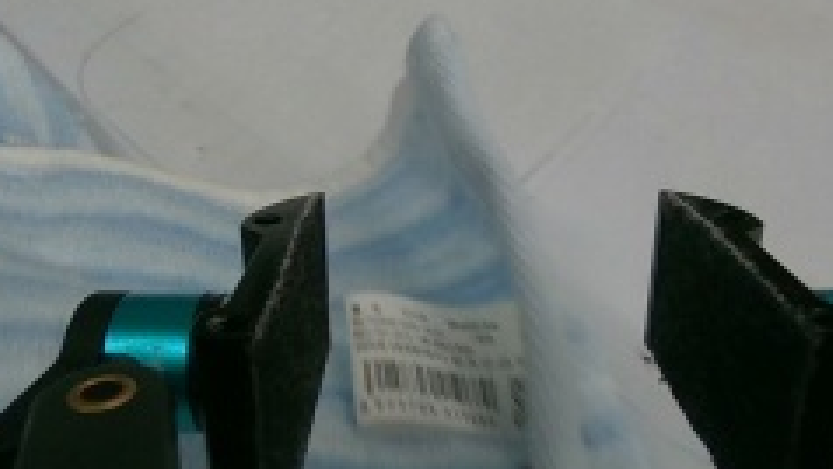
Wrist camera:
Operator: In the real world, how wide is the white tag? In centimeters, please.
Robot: roughly 3.6 centimetres
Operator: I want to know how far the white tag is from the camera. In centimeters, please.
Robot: roughly 16.2 centimetres
